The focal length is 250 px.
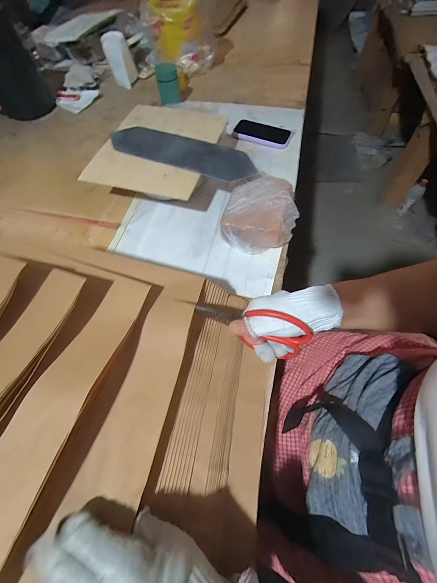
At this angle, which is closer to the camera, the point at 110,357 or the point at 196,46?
the point at 110,357

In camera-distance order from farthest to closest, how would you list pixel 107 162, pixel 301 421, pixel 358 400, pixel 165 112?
pixel 165 112 → pixel 107 162 → pixel 301 421 → pixel 358 400

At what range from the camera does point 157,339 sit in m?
0.32

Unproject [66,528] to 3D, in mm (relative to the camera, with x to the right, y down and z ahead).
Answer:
(-140, 218, 232)

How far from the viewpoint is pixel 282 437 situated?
43.6 centimetres

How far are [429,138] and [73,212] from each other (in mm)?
1541

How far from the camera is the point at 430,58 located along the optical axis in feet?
3.50

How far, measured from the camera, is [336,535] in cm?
28.7

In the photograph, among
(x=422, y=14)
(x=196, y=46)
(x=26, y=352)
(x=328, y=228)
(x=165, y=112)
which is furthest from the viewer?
(x=422, y=14)

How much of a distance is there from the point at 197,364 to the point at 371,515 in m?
0.25

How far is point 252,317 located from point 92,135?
2.493 ft

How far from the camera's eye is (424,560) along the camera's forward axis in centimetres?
20.4

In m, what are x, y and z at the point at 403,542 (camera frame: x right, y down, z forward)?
(0.168, 0.228, 0.229)

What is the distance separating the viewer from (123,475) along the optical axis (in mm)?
266

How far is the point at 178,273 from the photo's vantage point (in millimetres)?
371

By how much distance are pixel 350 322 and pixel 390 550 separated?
223mm

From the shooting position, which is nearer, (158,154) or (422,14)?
(158,154)

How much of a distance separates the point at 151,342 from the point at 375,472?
0.29m

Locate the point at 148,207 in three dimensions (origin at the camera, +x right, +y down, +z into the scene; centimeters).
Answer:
(-16.2, -19.2, 57.8)

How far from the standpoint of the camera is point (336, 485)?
296mm

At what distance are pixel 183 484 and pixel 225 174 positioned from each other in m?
0.50

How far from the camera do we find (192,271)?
0.48m
